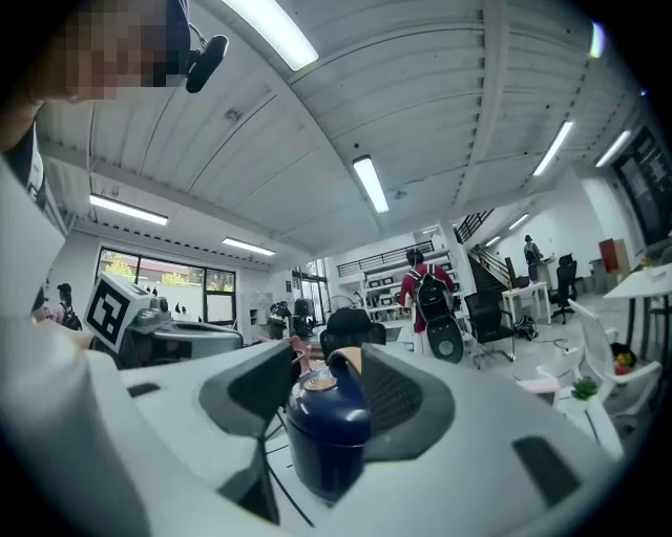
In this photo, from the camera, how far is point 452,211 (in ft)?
9.496

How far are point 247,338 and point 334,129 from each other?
15.312ft

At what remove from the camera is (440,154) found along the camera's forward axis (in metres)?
1.632

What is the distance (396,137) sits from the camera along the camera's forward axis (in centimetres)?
144.3

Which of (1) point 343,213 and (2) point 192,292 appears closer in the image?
(1) point 343,213

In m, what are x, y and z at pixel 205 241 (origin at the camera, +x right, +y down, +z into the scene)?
(-2.734, -0.588, 3.022)

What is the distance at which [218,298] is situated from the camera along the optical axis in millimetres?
3807

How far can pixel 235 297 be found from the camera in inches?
166.38

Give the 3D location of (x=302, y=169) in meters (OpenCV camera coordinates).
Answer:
(-0.307, -1.244, 1.798)

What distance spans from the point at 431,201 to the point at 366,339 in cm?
309.0

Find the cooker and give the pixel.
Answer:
(328, 431)

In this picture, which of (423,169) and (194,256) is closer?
(423,169)

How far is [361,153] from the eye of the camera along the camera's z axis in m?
1.667

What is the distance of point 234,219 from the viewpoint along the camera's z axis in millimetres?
2430

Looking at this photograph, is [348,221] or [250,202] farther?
[348,221]

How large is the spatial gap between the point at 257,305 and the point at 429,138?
4.987 metres

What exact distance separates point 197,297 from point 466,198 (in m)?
6.415

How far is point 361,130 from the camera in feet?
4.466
